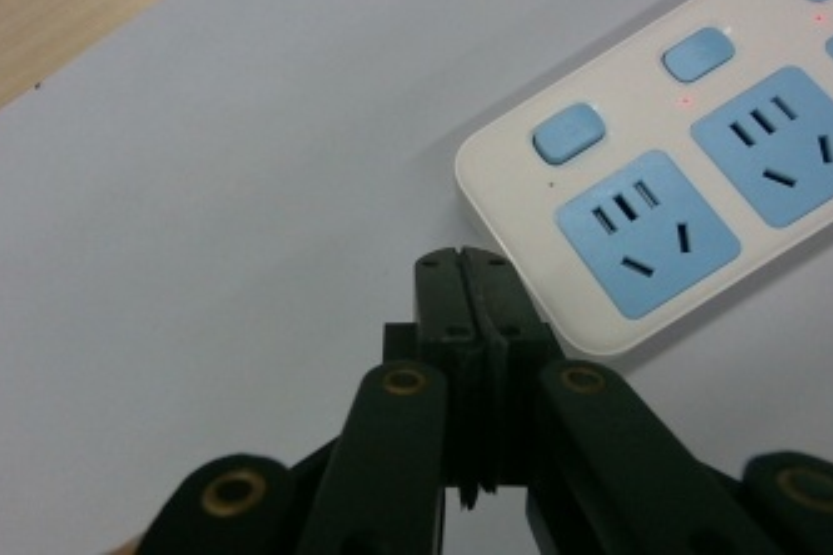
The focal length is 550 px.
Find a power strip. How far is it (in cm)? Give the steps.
Location: (756, 111)
Edges: (663, 15), (802, 238)
Size in pixels = sqrt((802 - 663)**2 + (238 - 15)**2) = 263 px
True size ~ 7.1 cm
Depth = focal length * true size / size in pixels = 550 * 7.1 / 263 = 14.8 cm
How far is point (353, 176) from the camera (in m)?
0.188
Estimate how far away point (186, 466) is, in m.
0.171
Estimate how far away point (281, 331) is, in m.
0.178
